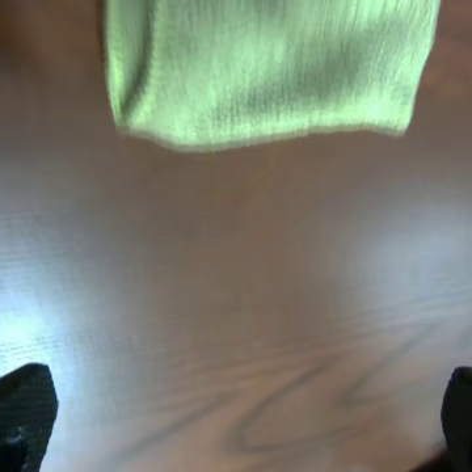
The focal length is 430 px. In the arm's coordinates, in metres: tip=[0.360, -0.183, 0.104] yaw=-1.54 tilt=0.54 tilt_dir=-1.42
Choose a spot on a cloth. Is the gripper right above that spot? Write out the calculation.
Cloth: pixel (236, 72)
Where the gripper would land: (110, 225)
Offset right in the image: about 0.055 m
Offset up in the image: about 0.062 m
Image right, in the arm's axes = (cos(yaw), sin(yaw)) = (cos(-1.54), sin(-1.54)) = (0.031, -1.000)
Image up, in the arm's axes = (-sin(yaw), cos(yaw)) = (1.000, 0.031)
Move = offset right * image right + offset up * image up = 0.055 * (0.031, -1.000) + 0.062 * (1.000, 0.031) = (0.064, -0.053) m
New position = tip + move = (0.360, -0.183) + (0.064, -0.053) = (0.424, -0.236) m
Length of the move = sqrt(0.064^2 + (-0.053)^2) = 0.083 m
Lined up (within 0.02 m)? 0.083 >= 0.02, so no
